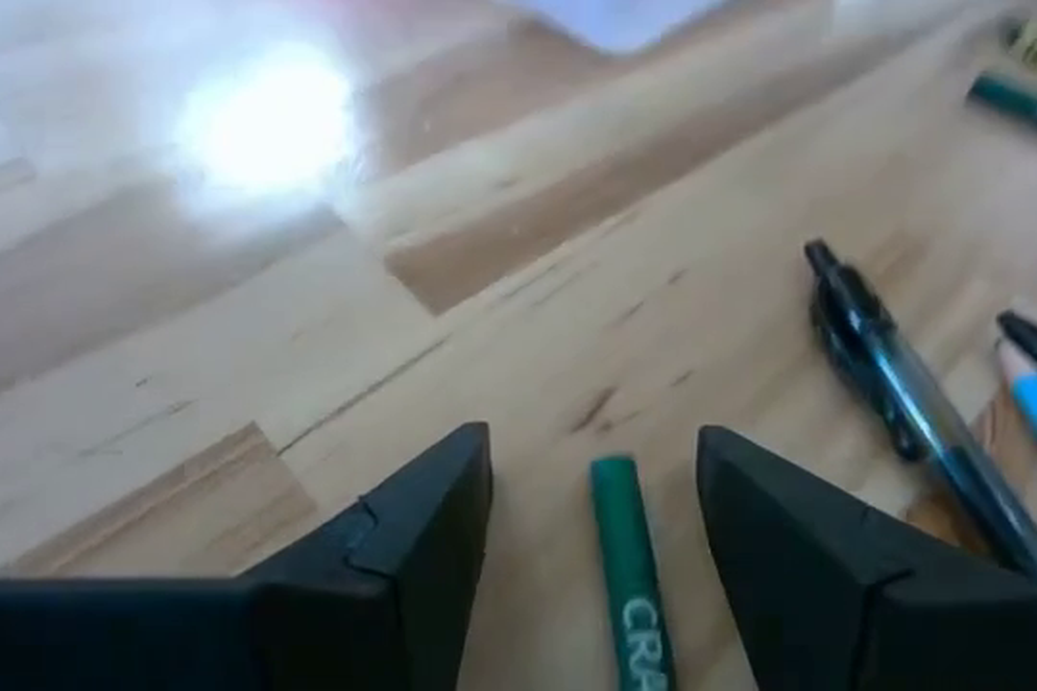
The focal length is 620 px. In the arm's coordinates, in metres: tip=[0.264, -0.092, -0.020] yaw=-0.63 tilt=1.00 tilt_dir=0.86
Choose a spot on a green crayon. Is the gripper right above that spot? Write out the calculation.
Green crayon: at (625, 565)
Spot straight below the gripper: (599, 458)
Offset right in the picture: about 0.001 m
Offset up in the picture: about -0.020 m
Picture right, in the arm's axes = (cos(yaw), sin(yaw)) = (cos(-0.63), sin(-0.63)) = (0.808, -0.589)
Picture up, in the arm's axes = (-sin(yaw), cos(yaw)) = (0.589, 0.808)
Move = offset right * picture right + offset up * picture up = 0.001 * (0.808, -0.589) + (-0.020) * (0.589, 0.808) = (-0.011, -0.017) m
Goal = tip + move = (0.264, -0.092) + (-0.011, -0.017) = (0.253, -0.109) m
Distance to move = sqrt((-0.011)^2 + (-0.017)^2) = 0.02025 m
Lined up (within 0.02 m)? 0.02025 >= 0.02, so no
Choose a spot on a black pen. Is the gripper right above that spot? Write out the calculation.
Black pen: at (893, 384)
Spot straight below the gripper: (599, 458)
Offset right in the picture: about 0.052 m
Offset up in the picture: about 0.012 m
Picture right, in the arm's axes = (cos(yaw), sin(yaw)) = (cos(-0.63), sin(-0.63)) = (0.808, -0.589)
Picture up, in the arm's axes = (-sin(yaw), cos(yaw)) = (0.589, 0.808)
Move = offset right * picture right + offset up * picture up = 0.052 * (0.808, -0.589) + 0.012 * (0.589, 0.808) = (0.049, -0.021) m
Goal = tip + move = (0.264, -0.092) + (0.049, -0.021) = (0.313, -0.113) m
Distance to move = sqrt(0.049^2 + (-0.021)^2) = 0.053 m
Lined up (within 0.02 m)? 0.053 >= 0.02, so no
